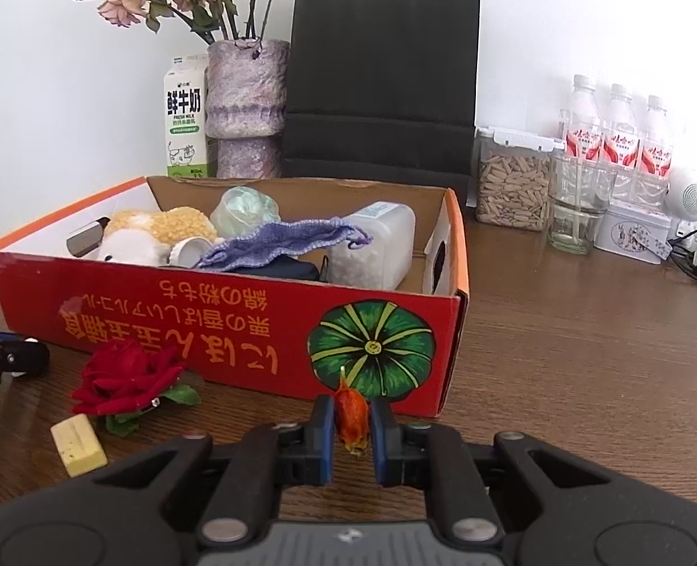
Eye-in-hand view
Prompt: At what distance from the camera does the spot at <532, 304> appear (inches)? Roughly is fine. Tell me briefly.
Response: The range from the camera to the spot at <532, 304> is 13 inches.

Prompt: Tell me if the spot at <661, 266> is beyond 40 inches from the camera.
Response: No.

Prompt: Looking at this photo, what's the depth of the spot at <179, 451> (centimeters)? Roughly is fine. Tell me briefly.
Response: Seen from the camera, the spot at <179, 451> lies at a depth of 8 centimeters.

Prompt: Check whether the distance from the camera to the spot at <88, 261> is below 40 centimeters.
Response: Yes.

